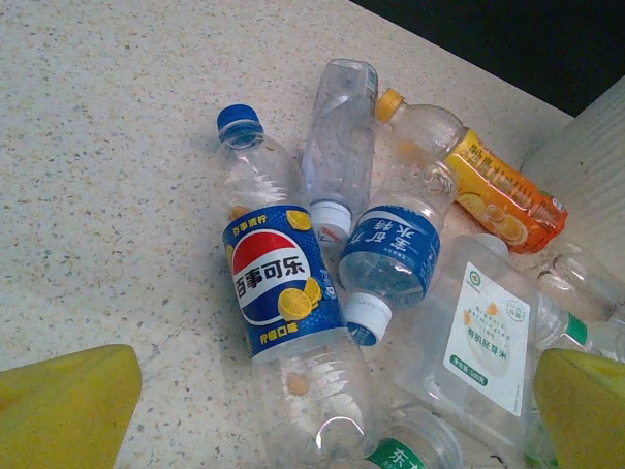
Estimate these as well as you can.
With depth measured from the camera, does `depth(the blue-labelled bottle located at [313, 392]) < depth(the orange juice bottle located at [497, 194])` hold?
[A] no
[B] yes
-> B
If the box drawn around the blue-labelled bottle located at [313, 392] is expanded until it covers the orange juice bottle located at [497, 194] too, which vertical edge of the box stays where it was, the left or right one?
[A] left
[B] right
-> A
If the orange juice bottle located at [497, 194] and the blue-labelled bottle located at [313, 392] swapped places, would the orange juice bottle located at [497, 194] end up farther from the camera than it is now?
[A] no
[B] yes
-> A
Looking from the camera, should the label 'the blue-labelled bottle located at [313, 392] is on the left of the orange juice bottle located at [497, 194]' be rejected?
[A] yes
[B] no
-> B
